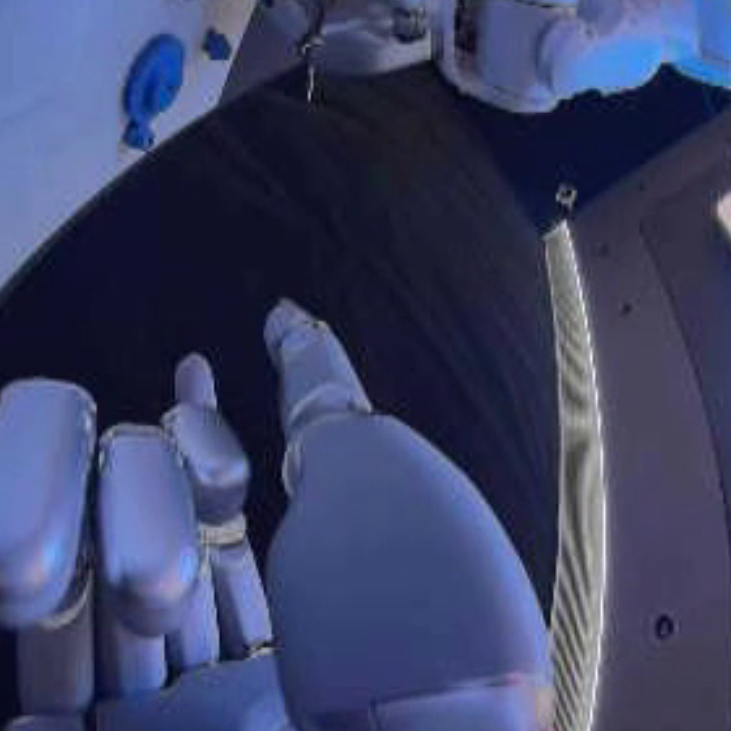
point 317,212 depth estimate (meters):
0.94
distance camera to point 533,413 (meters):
1.47
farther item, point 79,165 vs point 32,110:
point 79,165
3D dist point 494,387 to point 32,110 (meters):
1.34
